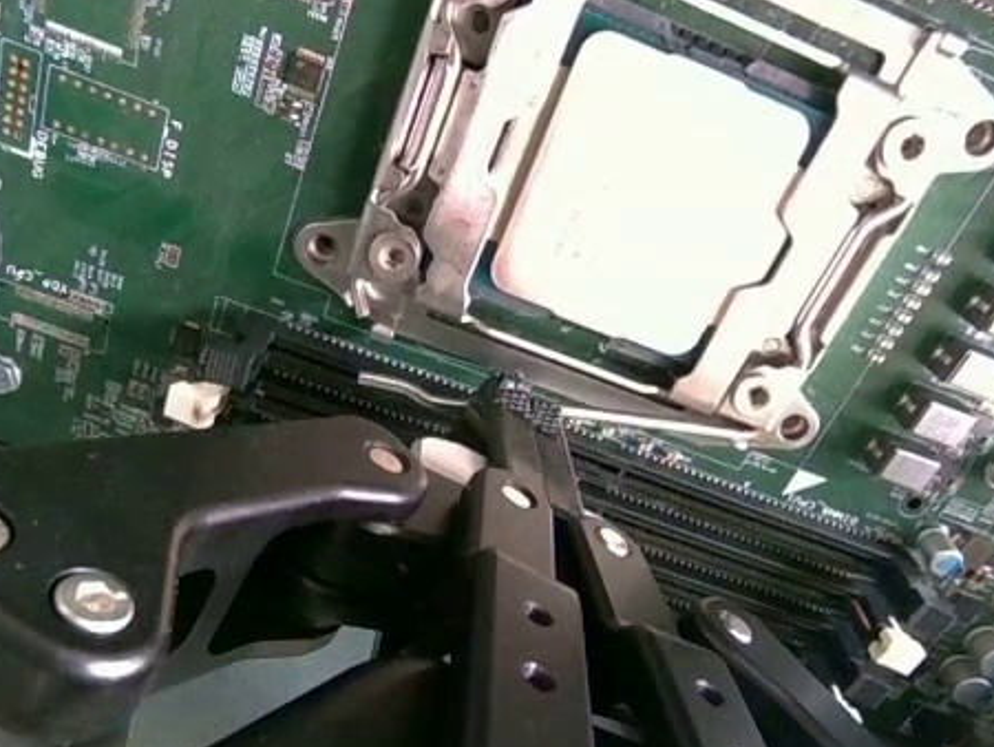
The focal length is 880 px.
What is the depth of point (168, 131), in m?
0.146
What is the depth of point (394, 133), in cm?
13.9
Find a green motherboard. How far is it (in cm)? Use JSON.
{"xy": [157, 204], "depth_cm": 15.2}
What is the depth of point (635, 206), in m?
0.140
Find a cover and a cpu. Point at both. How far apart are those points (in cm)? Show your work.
Cover: at (469, 129), depth ≈ 13.7 cm
Cpu: at (663, 173), depth ≈ 13.7 cm
Difference across the image ≈ 3.1 cm
Depth difference = 13.7 - 13.7 = 0.0 cm
Total distance = √(difference across the image² + depth difference²) = √(3.1² + 0.0²) = 3.1 cm
